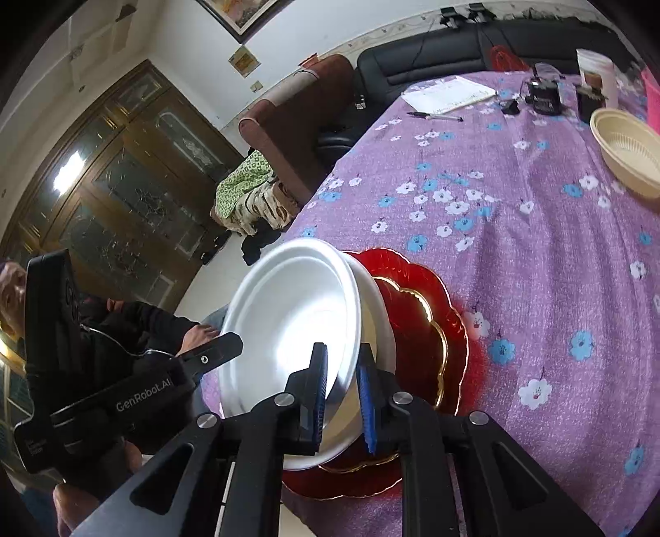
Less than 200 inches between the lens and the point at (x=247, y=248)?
yes
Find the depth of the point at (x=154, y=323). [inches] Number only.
23.9
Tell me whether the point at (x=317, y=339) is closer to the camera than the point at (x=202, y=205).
yes
